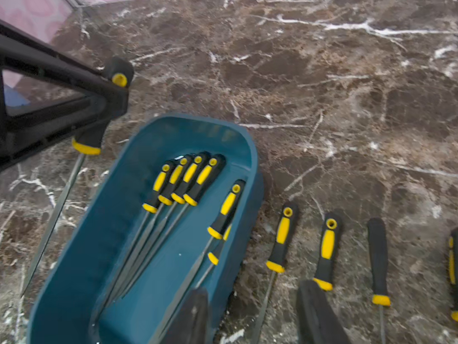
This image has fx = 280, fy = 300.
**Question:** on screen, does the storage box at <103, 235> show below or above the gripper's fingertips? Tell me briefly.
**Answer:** The storage box at <103, 235> appears above the gripper's fingertips in the picture.

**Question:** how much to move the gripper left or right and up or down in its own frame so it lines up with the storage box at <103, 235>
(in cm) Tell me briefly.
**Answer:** Shift 15.2 centimetres left and 13.1 centimetres down.

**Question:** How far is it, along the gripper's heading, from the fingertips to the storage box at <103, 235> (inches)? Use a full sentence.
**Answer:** The along-axis distance from the fingertips to the storage box at <103, 235> works out to 6.6 inches.

